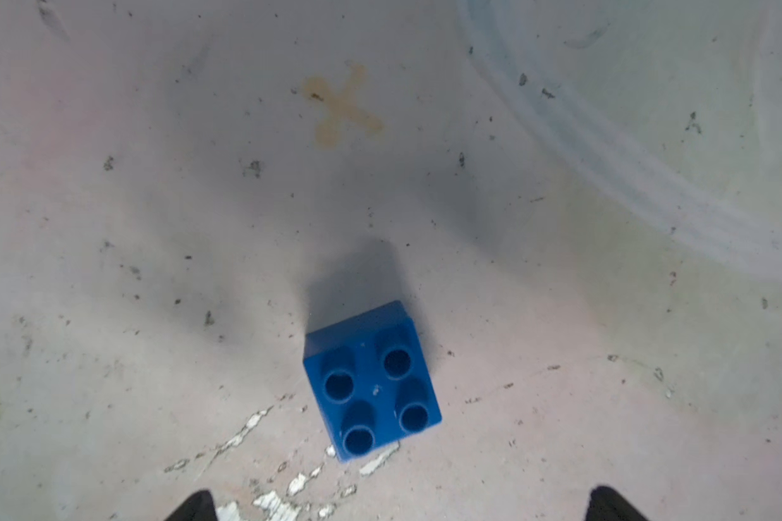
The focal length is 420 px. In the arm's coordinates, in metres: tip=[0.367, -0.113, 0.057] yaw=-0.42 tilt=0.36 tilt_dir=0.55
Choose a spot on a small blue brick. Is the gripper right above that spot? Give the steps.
Small blue brick: at (372, 380)
Where the gripper would land: (382, 427)
Gap right in the image ≈ -0.003 m
Gap up in the image ≈ 0.013 m
Image right, in the arm's axes = (cos(yaw), sin(yaw)) = (cos(-0.42), sin(-0.42)) = (0.913, -0.408)
Image up, in the arm's axes = (-sin(yaw), cos(yaw)) = (0.408, 0.913)
Move = gap right × image right + gap up × image up = -0.003 × (0.913, -0.408) + 0.013 × (0.408, 0.913) = (0.003, 0.013) m
Target = tip + move = (0.367, -0.113) + (0.003, 0.013) = (0.370, -0.100) m
Length of the move = √(0.003² + 0.013²) = 0.013 m
Lined up (within 0.02 m)? 0.013 < 0.02, so yes
